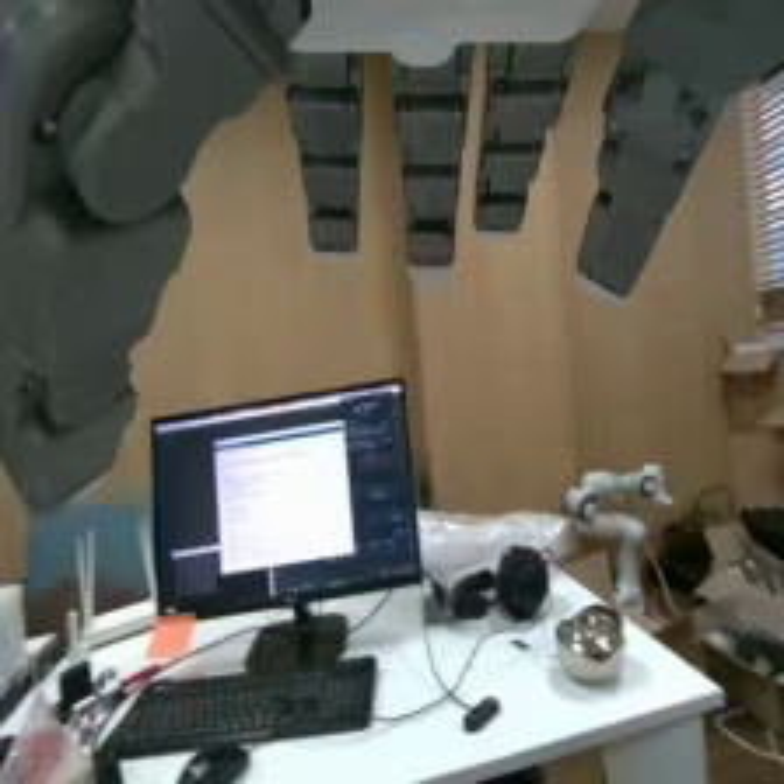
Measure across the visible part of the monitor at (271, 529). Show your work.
Real size ≈ 53.9 cm
Edges: (156, 542), (413, 515)
Size in the image = √((413 − 156)² + (542 − 515)²) = 258 px
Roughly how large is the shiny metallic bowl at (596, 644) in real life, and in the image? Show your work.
Real size ≈ 9.9 cm
Edges: (558, 644), (621, 644)
Size in the image = 621 − 558 = 63 px
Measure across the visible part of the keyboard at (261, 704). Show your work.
Real size ≈ 43.3 cm
Edges: (125, 722), (371, 691)
Size in the image = √((371 − 125)² + (722 − 691)²) = 248 px
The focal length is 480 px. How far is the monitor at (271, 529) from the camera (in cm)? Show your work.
Depth = focal length × real size ÷ size in the image = 480 × 53.9 ÷ 258 = 100.3 cm
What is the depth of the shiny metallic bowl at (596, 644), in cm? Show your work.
Depth = focal length × real size ÷ size in the image = 480 × 9.9 ÷ 63 = 75.4 cm
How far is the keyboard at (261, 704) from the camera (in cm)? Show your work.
Depth = focal length × real size ÷ size in the image = 480 × 43.3 ÷ 248 = 83.8 cm
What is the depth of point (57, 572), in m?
2.076
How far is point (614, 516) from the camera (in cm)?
253.1
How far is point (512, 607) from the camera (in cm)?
98.4
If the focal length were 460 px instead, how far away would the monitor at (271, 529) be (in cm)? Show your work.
Depth = focal length × real size ÷ size in the image = 460 × 53.9 ÷ 258 = 96.1 cm
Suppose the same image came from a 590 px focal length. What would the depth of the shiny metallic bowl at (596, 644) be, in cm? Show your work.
Depth = focal length × real size ÷ size in the image = 590 × 9.9 ÷ 63 = 92.7 cm
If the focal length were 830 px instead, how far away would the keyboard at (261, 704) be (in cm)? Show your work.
Depth = focal length × real size ÷ size in the image = 830 × 43.3 ÷ 248 = 144.9 cm
